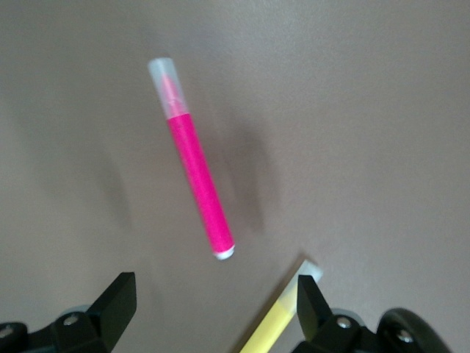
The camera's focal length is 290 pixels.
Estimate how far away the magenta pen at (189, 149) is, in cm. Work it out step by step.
Actual span ≈ 13.6 cm
Edge pixels: (158, 58), (226, 258)
Span in pixels = sqrt((226 - 158)^2 + (258 - 58)^2) = 211 px
Depth = focal length * actual span / span in pixels = 290 * 13.6 / 211 = 18.7 cm
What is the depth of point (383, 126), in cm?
18.5
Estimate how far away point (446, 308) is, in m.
0.204
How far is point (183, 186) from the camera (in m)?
0.192
